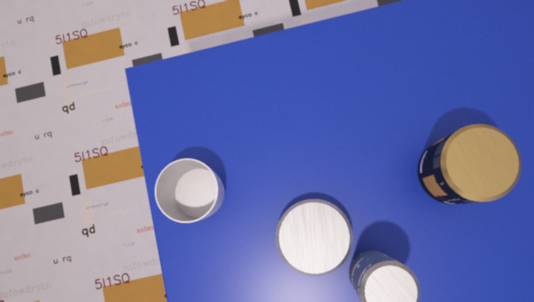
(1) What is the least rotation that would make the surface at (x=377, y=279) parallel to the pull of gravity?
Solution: Roughly 90°
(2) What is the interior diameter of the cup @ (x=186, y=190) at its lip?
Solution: Roughly 2.6 in
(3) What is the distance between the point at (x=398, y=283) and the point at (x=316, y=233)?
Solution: Roughly 5.0 in
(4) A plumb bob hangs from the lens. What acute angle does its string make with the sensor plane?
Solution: Roughly 81°
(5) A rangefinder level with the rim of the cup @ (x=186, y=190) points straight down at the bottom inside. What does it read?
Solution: Roughly 2.4 in
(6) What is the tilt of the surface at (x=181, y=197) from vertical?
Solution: Roughly 90°
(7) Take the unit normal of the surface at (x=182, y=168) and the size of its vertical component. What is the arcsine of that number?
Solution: Roughly 5°
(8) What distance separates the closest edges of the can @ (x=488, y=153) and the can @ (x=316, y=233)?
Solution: Roughly 3.7 in
